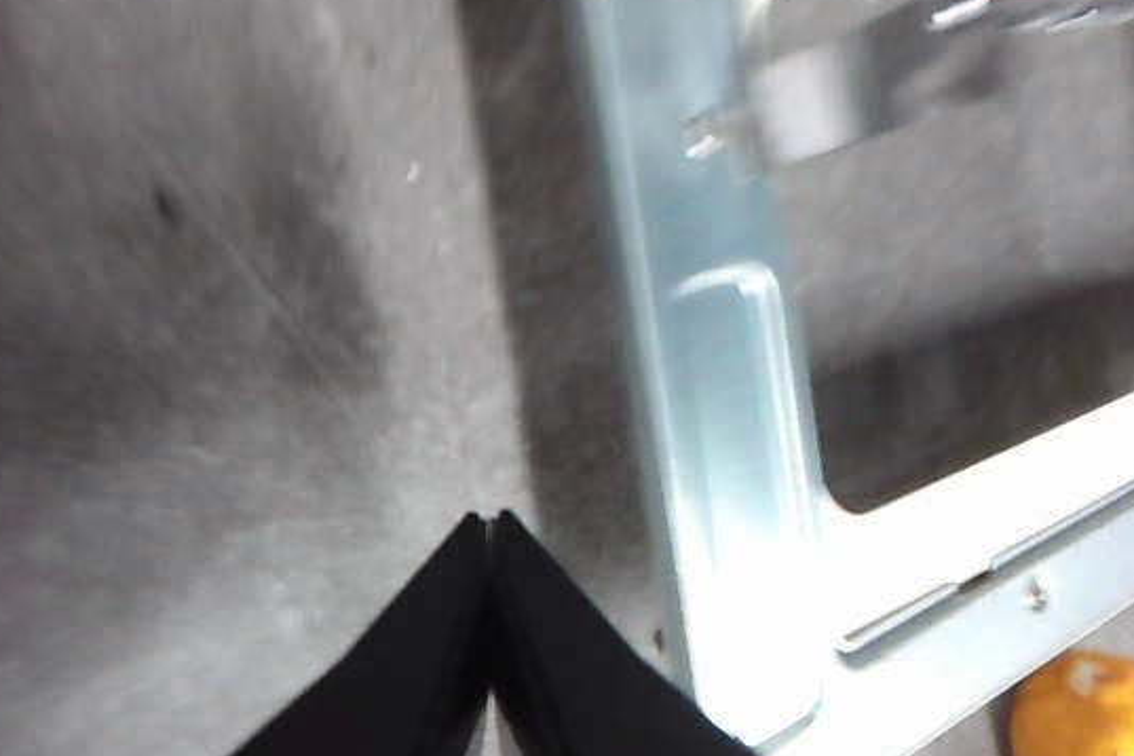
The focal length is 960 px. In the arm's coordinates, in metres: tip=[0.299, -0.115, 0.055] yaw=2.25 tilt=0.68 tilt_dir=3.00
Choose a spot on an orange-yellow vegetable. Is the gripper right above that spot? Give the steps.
Orange-yellow vegetable: at (1084, 729)
Where the gripper would land: (382, 508)
Gap right in the image ≈ 0.179 m
Gap up in the image ≈ -0.062 m
Image right, in the arm's axes = (cos(yaw), sin(yaw)) = (cos(2.25), sin(2.25)) = (-0.628, 0.778)
Image up, in the arm's axes = (-sin(yaw), cos(yaw)) = (-0.778, -0.628)
Move = gap right × image right + gap up × image up = 0.179 × (-0.628, 0.778) + (-0.062) × (-0.778, -0.628) = (-0.064, 0.178) m
Target = tip + move = (0.299, -0.115) + (-0.064, 0.178) = (0.235, 0.063) m
Length of the move = √((-0.064)² + 0.178²) = 0.189 m
Lined up (within 0.02 m)? 0.189 ≥ 0.02, so no
